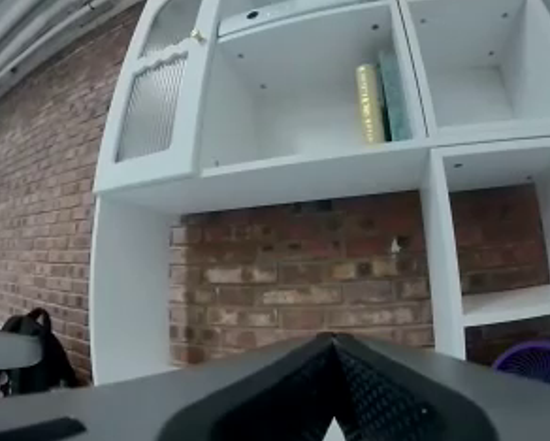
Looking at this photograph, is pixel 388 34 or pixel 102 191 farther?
pixel 102 191

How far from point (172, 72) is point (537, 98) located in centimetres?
81.5

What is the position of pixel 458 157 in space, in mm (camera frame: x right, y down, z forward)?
(275, -95, 368)

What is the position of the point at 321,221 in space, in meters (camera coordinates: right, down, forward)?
(0.123, 0.003, 0.764)

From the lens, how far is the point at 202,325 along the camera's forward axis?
855 mm

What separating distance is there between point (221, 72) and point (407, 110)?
0.42 metres

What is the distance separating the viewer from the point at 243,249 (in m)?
0.84

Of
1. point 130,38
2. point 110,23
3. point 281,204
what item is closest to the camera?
point 281,204

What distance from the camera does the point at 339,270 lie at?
0.72m

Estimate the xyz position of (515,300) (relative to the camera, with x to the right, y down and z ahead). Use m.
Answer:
(0.395, 0.145, 0.369)

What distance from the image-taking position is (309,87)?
2.430ft

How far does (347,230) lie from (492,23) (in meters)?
0.62

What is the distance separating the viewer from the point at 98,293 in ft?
2.04

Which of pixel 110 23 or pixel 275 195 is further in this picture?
pixel 110 23

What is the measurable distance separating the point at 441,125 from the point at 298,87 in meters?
0.40

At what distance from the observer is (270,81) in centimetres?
72.8

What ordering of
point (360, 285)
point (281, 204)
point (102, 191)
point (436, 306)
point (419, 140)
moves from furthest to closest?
point (281, 204) > point (360, 285) > point (102, 191) > point (436, 306) > point (419, 140)

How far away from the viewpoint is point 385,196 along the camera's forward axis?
2.319 feet

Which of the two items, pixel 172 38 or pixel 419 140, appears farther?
pixel 172 38

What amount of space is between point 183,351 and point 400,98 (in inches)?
36.05

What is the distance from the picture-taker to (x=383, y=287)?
0.68 m

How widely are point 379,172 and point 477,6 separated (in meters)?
0.42

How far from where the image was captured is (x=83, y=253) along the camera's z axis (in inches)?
45.12
